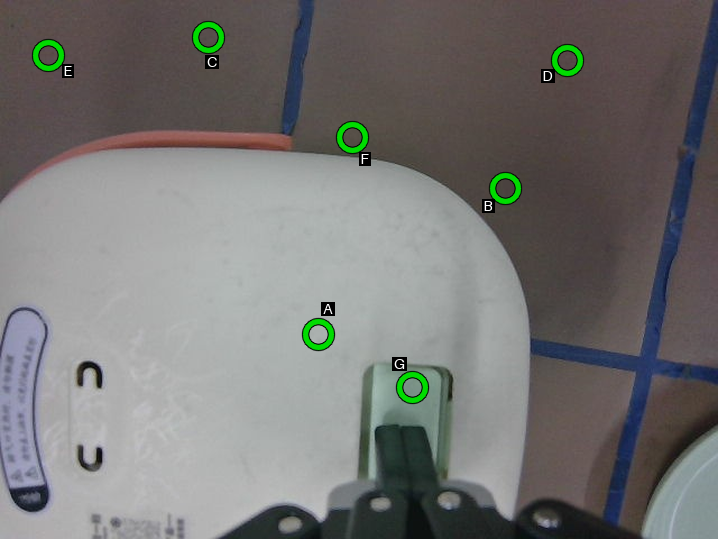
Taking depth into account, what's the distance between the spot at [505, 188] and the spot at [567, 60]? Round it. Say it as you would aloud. eight centimetres
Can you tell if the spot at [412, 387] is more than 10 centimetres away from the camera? yes
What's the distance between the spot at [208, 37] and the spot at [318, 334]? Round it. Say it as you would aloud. twenty-six centimetres
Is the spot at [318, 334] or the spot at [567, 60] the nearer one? the spot at [318, 334]
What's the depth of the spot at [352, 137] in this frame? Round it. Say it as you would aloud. thirty-three centimetres
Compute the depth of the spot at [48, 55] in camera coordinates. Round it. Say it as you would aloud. thirty-four centimetres
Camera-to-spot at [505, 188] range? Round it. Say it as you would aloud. thirty-two centimetres
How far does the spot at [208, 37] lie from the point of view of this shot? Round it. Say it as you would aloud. thirty-three centimetres
